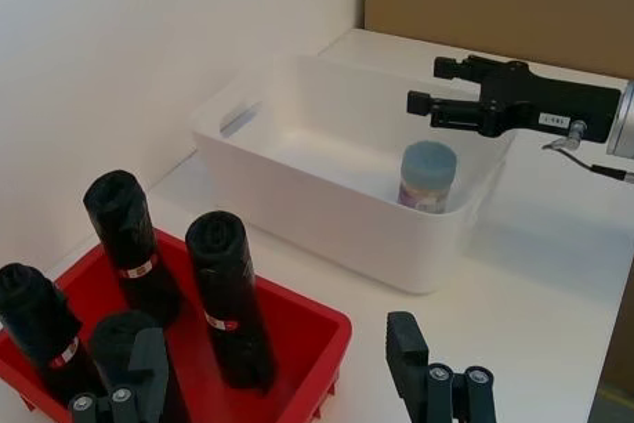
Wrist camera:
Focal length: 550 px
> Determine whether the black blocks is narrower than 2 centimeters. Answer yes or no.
no
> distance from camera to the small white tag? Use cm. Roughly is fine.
The small white tag lies at roughly 41 centimeters from the camera.
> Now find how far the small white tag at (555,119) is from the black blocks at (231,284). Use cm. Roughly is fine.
Between the black blocks and the small white tag, the distance is 27 centimeters.
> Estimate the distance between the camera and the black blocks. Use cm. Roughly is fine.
The scene depth at the black blocks is 37 centimeters.
